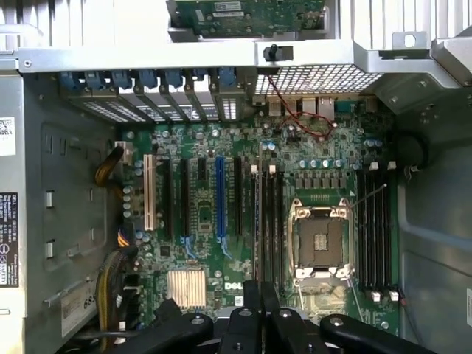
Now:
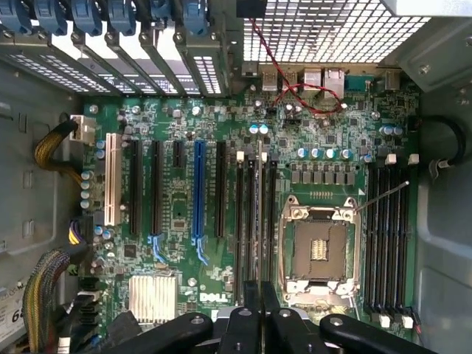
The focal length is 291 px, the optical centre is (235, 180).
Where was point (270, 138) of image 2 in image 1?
[276, 153]
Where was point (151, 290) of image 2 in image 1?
[185, 282]
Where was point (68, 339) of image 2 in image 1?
[123, 323]
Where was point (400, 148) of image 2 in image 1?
[381, 157]
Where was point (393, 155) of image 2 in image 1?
[375, 163]
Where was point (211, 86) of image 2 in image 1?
[229, 114]
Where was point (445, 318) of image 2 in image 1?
[424, 291]
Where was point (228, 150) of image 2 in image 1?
[242, 164]
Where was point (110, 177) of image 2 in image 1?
[148, 190]
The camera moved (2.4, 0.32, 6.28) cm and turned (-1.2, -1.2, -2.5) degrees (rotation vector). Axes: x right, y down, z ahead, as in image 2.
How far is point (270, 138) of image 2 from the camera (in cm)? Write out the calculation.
Same point in image 1: (276, 153)
Lens distortion: small
Without the rotation = (276, 153) rotated by (1.2, 1.2, 2.5) degrees = (284, 149)
Disparity in x = 284 − 270 = 14 px
Pixels from centre = 284 − 235 = 49 px
Depth = (focal length × move right − pixels from centre × move ahead) / disparity = (291 × 2.4 − 49 × 6.28) / 14 = (698.4 − 307.72) / 14 = 390.68 / 14 = 27.9 cm
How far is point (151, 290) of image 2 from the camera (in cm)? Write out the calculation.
Same point in image 1: (185, 282)
Lens distortion: small
Without the rotation = (185, 282) rotated by (1.2, 1.2, 2.5) degrees = (187, 273)
Disparity in x = 187 − 151 = 36 px
Pixels from centre = 187 − 235 = -48 px
Depth = (focal length × move right − pixels from centre × move ahead) / disparity = (291 × 2.4 − (-48) × 6.28) / 36 = (698.4 − (-301.44)) / 36 = 999.84 / 36 = 27.8 cm
